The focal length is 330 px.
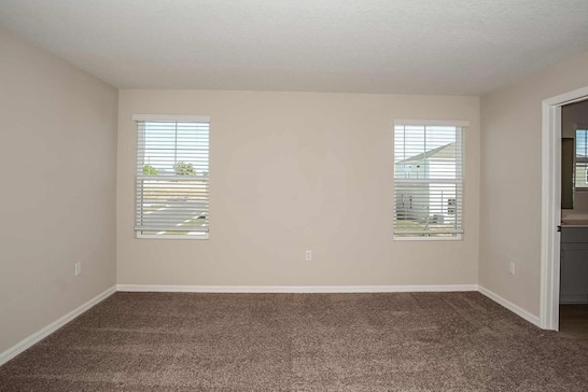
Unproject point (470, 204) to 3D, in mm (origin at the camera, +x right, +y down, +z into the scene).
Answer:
(2274, 103, 4207)

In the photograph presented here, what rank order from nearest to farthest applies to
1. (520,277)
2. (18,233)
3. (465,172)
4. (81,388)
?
(81,388), (18,233), (520,277), (465,172)

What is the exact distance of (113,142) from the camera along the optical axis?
13.4ft

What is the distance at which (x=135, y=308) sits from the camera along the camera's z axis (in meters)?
3.69

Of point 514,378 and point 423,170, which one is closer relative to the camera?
point 514,378

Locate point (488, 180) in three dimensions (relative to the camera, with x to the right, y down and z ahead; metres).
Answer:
(2.40, -0.19, 4.01)

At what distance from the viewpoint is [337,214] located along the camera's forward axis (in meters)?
4.18

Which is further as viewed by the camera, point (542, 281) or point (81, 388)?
point (542, 281)

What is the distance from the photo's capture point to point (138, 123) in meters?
4.20

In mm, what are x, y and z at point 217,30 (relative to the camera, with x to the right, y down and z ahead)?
(-567, -1224, 2447)

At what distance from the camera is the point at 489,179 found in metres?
3.99

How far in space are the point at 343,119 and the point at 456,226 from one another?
6.62 feet

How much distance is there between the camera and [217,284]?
166 inches

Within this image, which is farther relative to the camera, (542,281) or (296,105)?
(296,105)

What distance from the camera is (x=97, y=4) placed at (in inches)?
83.8

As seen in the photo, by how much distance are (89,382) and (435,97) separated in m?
4.43

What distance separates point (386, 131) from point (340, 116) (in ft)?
1.99

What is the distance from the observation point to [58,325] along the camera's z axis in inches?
127

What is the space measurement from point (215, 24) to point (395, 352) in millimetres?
2854

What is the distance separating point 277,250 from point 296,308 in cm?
80

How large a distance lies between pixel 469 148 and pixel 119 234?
14.9 feet

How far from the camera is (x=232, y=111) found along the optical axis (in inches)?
163

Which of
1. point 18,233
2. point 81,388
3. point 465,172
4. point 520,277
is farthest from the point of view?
point 465,172
